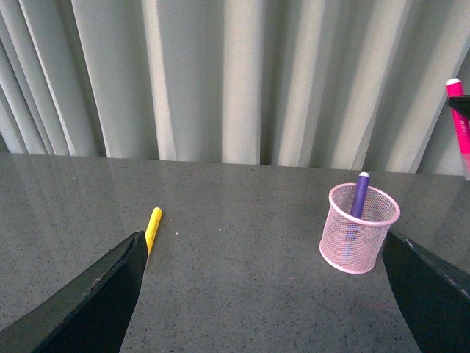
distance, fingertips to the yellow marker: 38cm.
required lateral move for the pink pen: Right.
